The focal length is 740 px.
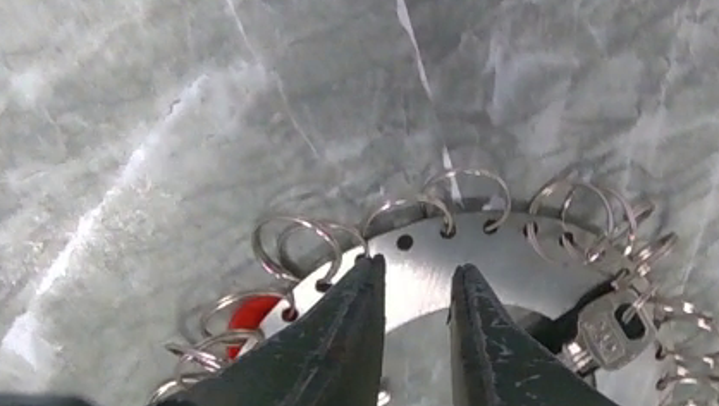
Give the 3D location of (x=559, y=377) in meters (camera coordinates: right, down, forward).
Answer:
(0.024, 0.021, 0.086)

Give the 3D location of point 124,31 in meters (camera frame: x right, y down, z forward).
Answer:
(-0.049, -0.036, 0.163)

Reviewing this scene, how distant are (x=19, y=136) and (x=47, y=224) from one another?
2.2 cm

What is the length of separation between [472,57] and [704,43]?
0.062 metres

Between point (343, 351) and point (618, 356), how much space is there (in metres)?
0.138

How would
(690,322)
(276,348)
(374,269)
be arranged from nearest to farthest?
1. (276,348)
2. (374,269)
3. (690,322)

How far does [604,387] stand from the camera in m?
0.218

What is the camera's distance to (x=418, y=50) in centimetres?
17.2

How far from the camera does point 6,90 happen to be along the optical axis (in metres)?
0.166

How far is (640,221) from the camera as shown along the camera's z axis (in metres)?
0.200

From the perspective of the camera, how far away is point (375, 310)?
13.3 centimetres

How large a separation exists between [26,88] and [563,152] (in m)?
0.126

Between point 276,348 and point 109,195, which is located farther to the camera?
point 109,195

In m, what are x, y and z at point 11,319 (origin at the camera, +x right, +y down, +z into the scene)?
(-0.083, 0.028, 0.189)

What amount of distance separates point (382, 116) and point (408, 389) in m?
0.084

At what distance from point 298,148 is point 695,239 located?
0.386 ft

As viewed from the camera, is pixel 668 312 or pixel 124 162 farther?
pixel 668 312

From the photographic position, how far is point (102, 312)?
19.2 centimetres

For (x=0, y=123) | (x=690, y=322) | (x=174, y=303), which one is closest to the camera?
(x=0, y=123)

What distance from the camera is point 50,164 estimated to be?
0.174m

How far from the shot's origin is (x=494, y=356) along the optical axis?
9.3 centimetres

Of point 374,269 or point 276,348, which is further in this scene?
point 374,269

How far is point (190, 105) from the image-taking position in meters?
0.172
